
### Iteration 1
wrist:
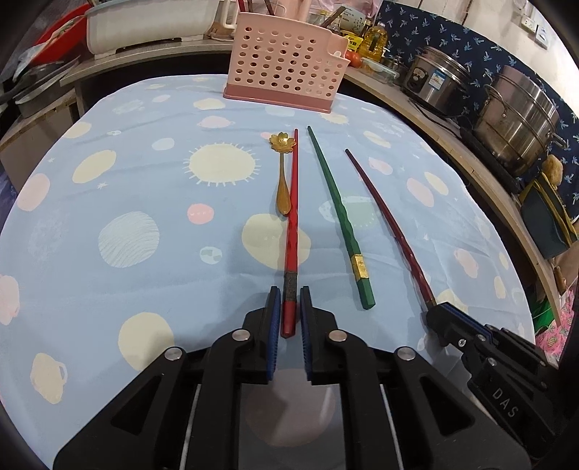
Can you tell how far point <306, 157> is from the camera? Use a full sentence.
The scene depth at point <306, 157> is 8.9 inches.
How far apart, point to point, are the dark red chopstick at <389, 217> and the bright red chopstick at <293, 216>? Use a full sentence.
Taking depth into account, the dark red chopstick at <389, 217> and the bright red chopstick at <293, 216> are 3.8 inches apart.
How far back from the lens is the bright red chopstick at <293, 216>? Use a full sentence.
In this image, the depth of the bright red chopstick at <293, 216> is roughly 6.5 inches.
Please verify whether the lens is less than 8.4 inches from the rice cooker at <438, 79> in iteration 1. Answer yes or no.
no

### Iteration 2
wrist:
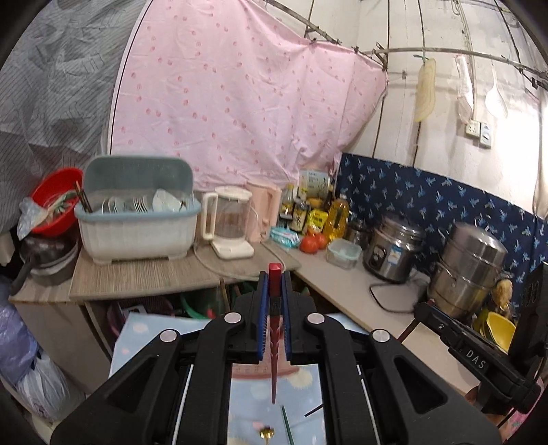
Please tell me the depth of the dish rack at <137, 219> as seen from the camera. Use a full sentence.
The range from the camera to the dish rack at <137, 219> is 18.9 inches.
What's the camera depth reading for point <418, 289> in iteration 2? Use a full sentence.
The depth of point <418, 289> in iteration 2 is 30.5 inches.

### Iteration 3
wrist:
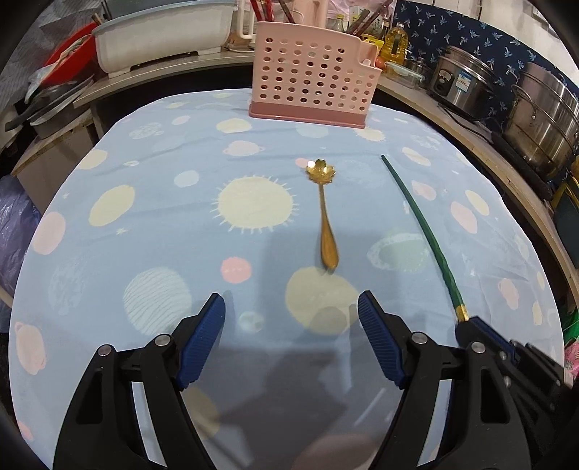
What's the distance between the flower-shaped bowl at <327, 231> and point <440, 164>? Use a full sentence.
As the crow flies, the flower-shaped bowl at <327, 231> to point <440, 164> is 10.6 inches.

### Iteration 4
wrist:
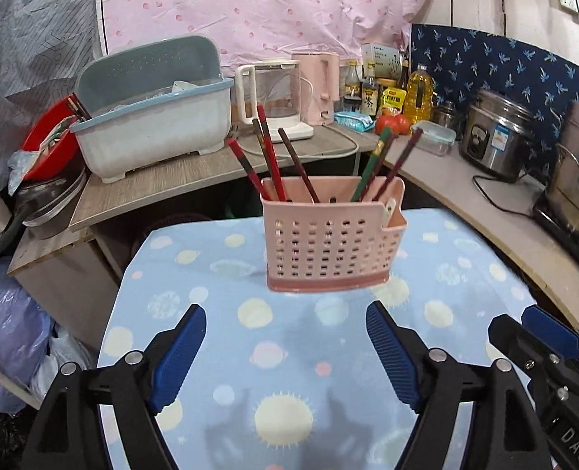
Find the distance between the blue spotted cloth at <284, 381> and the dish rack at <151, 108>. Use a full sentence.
The 3D distance between the blue spotted cloth at <284, 381> and the dish rack at <151, 108> comes to 21.3 inches.
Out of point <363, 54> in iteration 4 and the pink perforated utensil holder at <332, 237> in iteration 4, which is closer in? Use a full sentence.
Looking at point <363, 54> in iteration 4 and the pink perforated utensil holder at <332, 237> in iteration 4, the camera sits closer to the pink perforated utensil holder at <332, 237> in iteration 4.
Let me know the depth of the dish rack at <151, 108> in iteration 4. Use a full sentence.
The depth of the dish rack at <151, 108> in iteration 4 is 16.8 inches.
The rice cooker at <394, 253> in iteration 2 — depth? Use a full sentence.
The scene depth at the rice cooker at <394, 253> in iteration 2 is 29.9 inches.
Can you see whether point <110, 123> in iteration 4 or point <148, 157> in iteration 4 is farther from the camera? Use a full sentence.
Of point <110, 123> in iteration 4 and point <148, 157> in iteration 4, the one with the larger depth is point <148, 157> in iteration 4.
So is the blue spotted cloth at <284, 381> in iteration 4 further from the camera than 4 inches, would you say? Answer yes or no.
yes
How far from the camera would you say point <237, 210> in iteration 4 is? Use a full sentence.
The z-distance from the camera to point <237, 210> in iteration 4 is 31.0 inches.
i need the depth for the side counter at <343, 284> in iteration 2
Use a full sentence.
Along the camera's viewing axis, the side counter at <343, 284> in iteration 2 is 29.4 inches out.
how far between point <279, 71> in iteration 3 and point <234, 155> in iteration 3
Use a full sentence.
The vector from point <279, 71> in iteration 3 to point <234, 155> in iteration 3 has a length of 5.6 inches.
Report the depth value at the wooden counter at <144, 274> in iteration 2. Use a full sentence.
From the lens, the wooden counter at <144, 274> in iteration 2 is about 20.2 inches away.
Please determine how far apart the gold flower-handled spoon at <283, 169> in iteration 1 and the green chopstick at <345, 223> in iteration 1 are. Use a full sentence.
The Euclidean distance from the gold flower-handled spoon at <283, 169> in iteration 1 to the green chopstick at <345, 223> in iteration 1 measures 3.0 inches.
